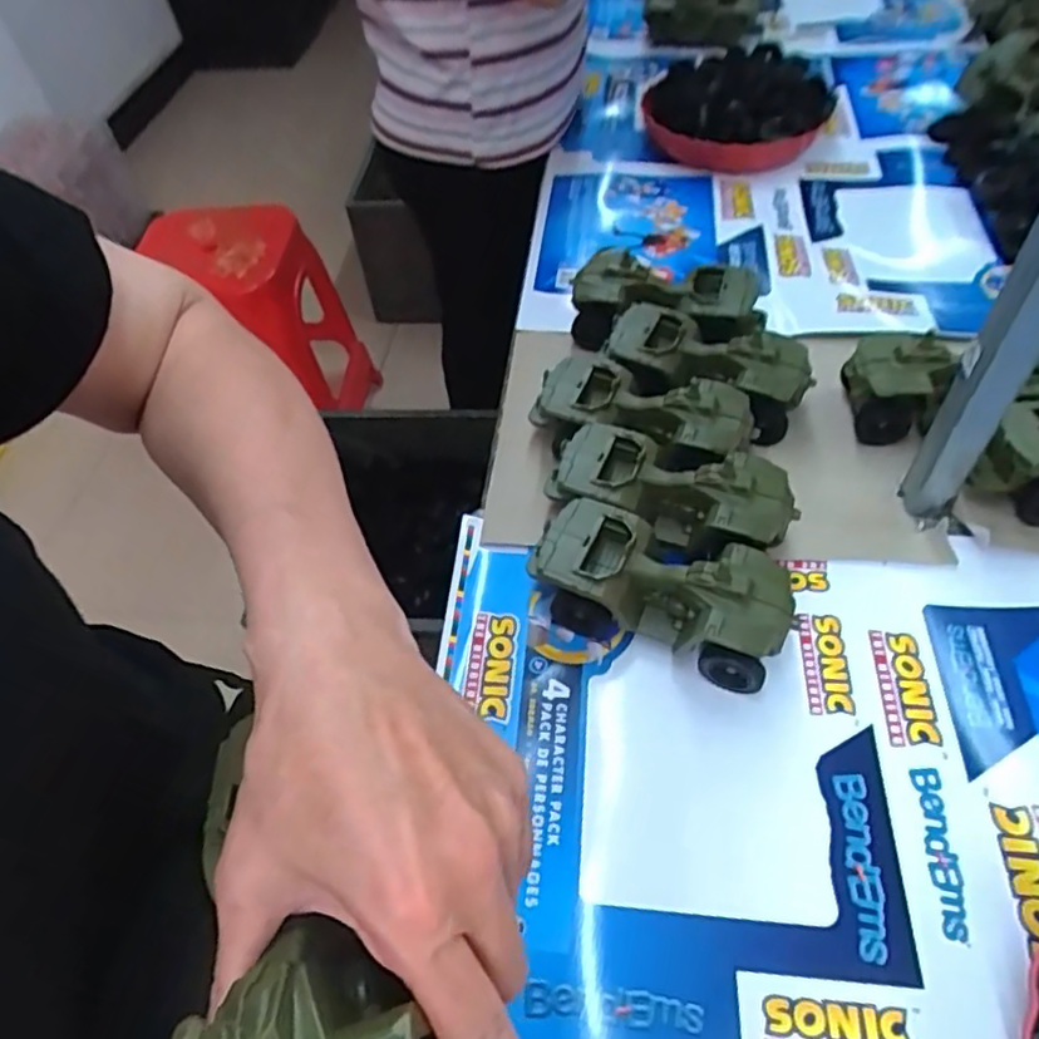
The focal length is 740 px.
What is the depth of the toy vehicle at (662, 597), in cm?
53.8
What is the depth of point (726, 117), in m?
0.94
